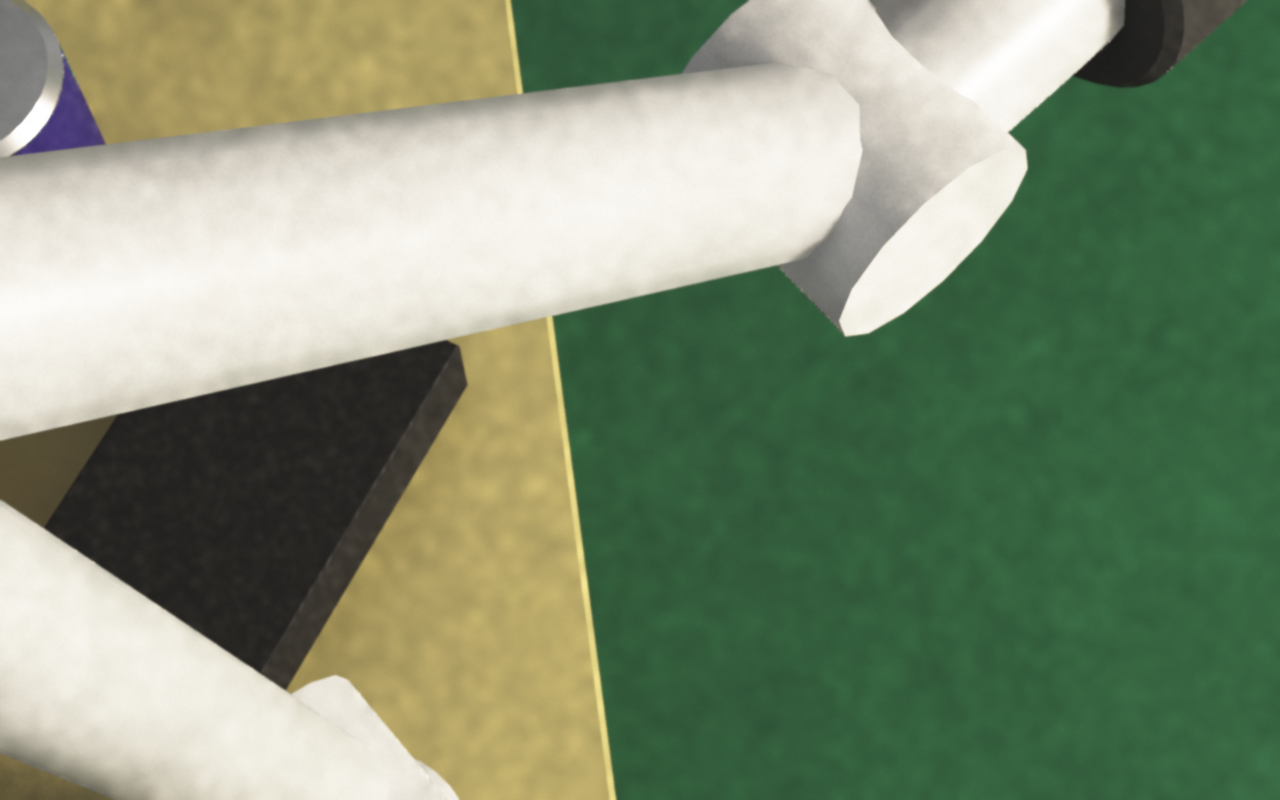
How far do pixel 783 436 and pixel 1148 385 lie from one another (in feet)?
0.786

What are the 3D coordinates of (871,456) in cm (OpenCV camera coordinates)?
(14.8, 3.6, 150.2)

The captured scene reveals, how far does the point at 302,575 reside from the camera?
792mm

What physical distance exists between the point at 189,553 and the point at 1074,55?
1.300 ft

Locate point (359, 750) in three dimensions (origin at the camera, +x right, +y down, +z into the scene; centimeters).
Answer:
(-7.9, 9.8, 65.8)

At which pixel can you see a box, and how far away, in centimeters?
[260,496], 80.3 centimeters

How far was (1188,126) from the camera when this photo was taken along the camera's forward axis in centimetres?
159.1

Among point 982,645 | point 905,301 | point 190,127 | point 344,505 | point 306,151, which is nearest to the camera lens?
point 306,151

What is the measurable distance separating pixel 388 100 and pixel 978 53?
1.452ft

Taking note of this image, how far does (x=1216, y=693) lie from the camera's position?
1.438 metres

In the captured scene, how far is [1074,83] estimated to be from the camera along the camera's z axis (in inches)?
63.19

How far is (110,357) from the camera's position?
34.4 centimetres

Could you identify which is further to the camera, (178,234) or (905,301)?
(905,301)

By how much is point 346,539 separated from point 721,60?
353 mm

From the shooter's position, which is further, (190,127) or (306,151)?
(190,127)

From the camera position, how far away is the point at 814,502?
1490 mm

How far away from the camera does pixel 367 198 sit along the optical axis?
38.0 cm

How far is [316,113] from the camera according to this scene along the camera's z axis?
2.962 feet
